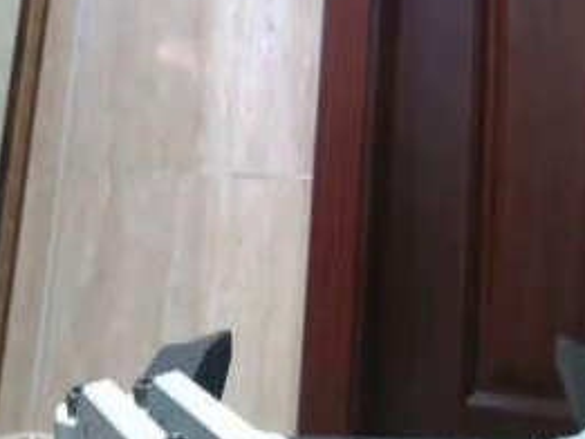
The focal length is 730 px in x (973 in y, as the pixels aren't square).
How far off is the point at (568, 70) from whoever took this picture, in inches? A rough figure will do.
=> 38
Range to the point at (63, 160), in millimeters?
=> 1103
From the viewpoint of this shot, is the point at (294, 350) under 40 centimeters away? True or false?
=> False
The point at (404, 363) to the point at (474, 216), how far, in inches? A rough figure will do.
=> 7
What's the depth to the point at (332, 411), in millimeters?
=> 907
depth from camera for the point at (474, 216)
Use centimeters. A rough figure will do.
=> 99
